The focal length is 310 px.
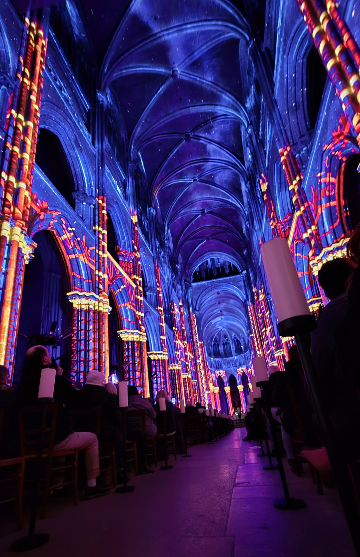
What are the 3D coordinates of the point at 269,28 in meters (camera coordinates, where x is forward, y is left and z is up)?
(9.27, -2.70, 7.53)

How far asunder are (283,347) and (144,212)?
9775 mm

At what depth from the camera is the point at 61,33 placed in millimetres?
9523

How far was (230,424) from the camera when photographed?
18.2 metres

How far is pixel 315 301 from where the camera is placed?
7.68 m

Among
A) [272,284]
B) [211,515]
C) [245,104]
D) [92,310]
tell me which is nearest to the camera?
[272,284]

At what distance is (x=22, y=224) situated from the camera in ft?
17.0

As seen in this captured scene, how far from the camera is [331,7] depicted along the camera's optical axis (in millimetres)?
4844

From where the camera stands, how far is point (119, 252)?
39.3ft

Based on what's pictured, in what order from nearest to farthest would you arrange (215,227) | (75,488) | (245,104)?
1. (75,488)
2. (245,104)
3. (215,227)

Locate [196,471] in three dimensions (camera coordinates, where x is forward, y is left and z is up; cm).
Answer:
(352, -19, -221)

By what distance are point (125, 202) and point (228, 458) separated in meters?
10.5

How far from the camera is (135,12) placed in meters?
11.5

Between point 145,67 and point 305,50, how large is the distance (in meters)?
8.19

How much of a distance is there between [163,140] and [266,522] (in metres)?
17.8

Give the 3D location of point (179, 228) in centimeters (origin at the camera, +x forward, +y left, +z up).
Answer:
(2508, 4, 407)

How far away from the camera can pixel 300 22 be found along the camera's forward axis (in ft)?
22.0

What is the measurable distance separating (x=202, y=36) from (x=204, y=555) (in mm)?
15896

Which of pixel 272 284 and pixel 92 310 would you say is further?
pixel 92 310

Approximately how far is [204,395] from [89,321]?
75.3 feet

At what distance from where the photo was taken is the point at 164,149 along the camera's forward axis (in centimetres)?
1753

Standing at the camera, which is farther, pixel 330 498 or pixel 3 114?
pixel 3 114

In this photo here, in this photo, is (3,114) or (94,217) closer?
(3,114)
